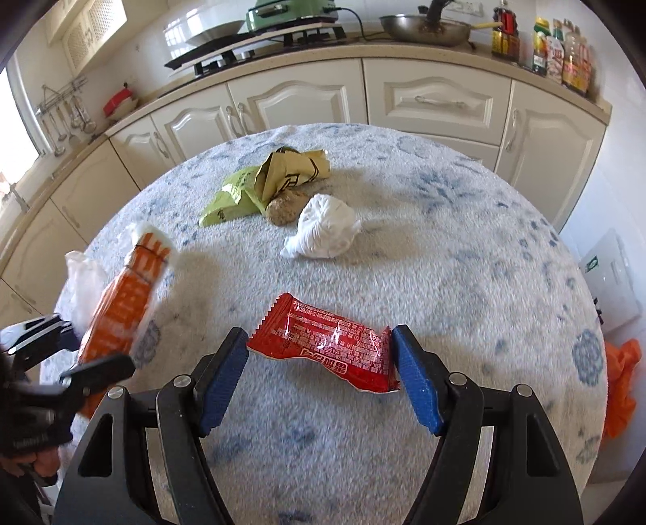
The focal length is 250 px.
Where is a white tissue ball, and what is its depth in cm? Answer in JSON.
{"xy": [328, 225], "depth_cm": 13.6}
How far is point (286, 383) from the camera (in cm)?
11.3
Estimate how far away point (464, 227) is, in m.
0.149
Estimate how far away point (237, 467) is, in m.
0.088
